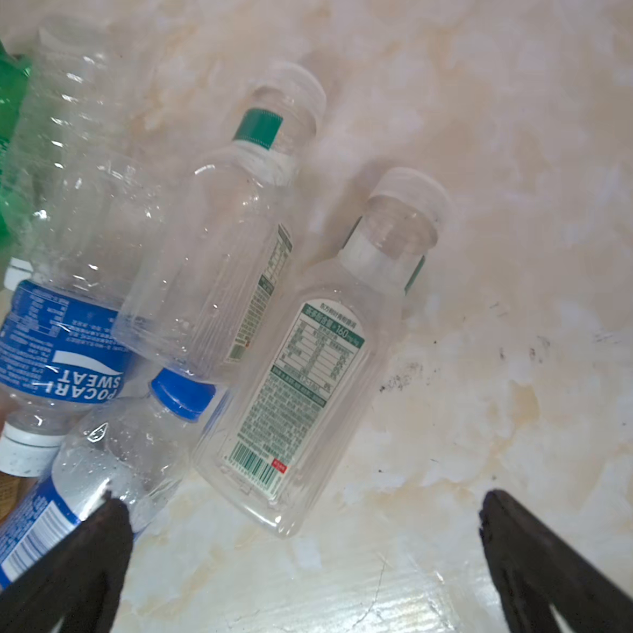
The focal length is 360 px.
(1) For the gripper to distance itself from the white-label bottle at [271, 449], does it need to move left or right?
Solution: right
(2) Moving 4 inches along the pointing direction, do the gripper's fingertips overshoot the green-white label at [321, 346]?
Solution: yes
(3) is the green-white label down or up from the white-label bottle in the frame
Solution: up
